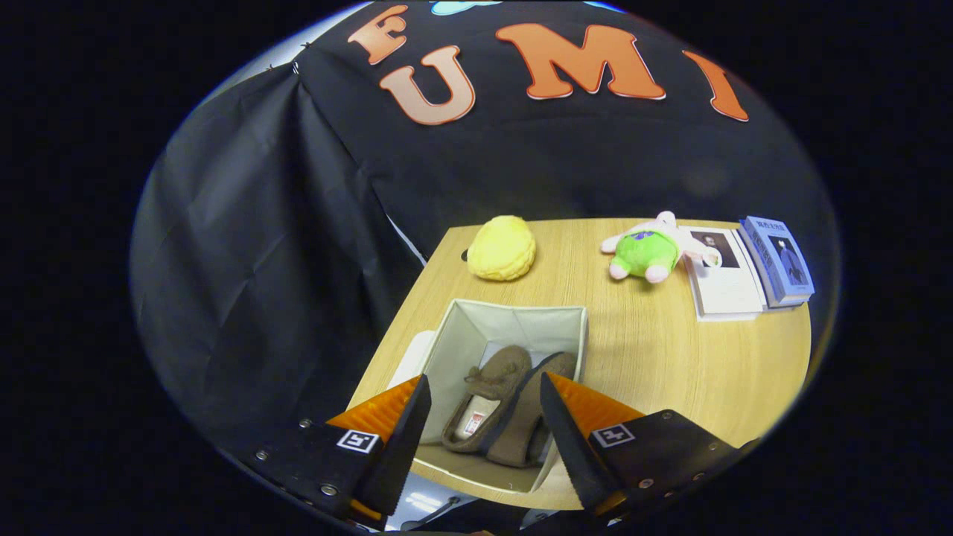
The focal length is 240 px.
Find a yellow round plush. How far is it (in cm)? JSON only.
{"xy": [502, 248], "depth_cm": 48.6}
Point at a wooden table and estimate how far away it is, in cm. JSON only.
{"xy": [670, 357], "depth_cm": 28.8}
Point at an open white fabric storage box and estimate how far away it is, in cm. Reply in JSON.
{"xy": [514, 316], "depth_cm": 31.1}
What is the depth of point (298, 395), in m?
0.544
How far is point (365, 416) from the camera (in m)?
0.086
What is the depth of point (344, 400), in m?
0.698
